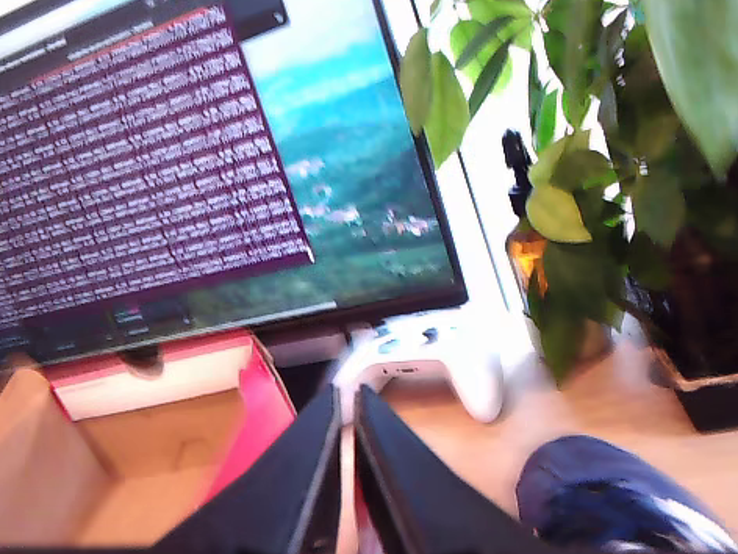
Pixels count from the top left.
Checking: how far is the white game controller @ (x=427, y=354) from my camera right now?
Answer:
59.0 centimetres
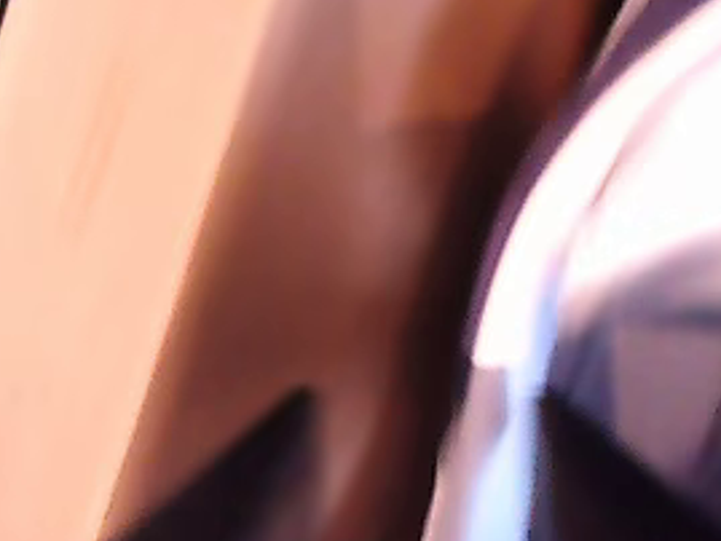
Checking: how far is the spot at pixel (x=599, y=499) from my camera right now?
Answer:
10.5 centimetres
